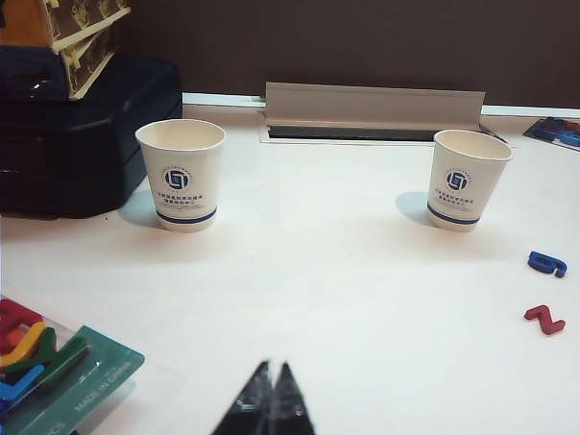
gripper approach distance the dark case @ (86, 127) (millimetres) ... 289
sideways alignment to the dark case @ (86, 127) (millimetres; positive means left) ... +186
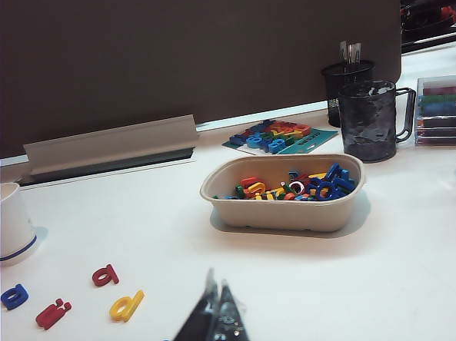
gripper approach distance the beige tray @ (284, 216) (millimetres) ... 218
sideways alignment to the beige tray @ (284, 216) (millimetres; positive means left) ... -40
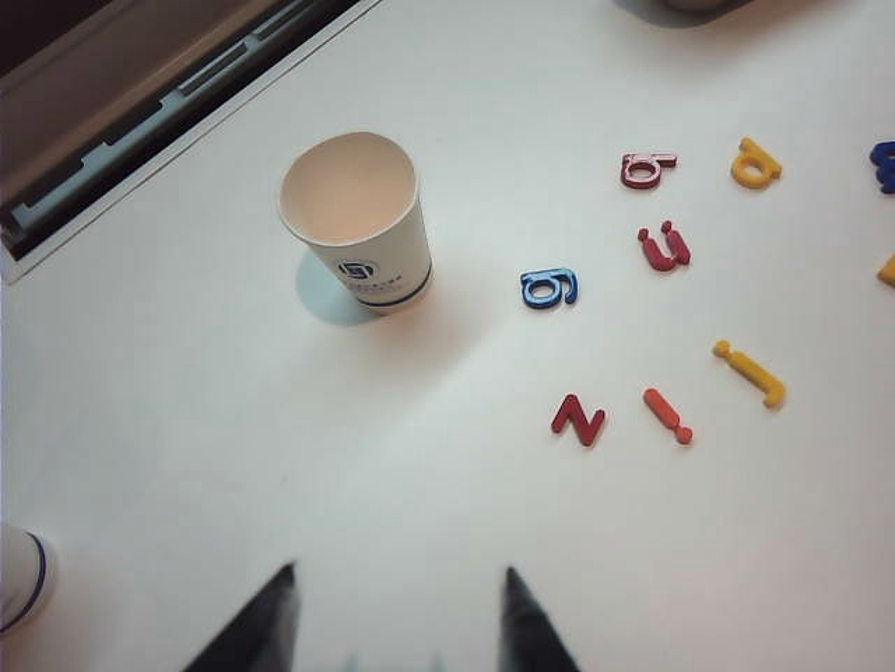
gripper approach distance the orange-red bar @ (667, 415) (millimetres) ... 198
sideways alignment to the orange-red bar @ (667, 415) (millimetres; positive means left) ... -112
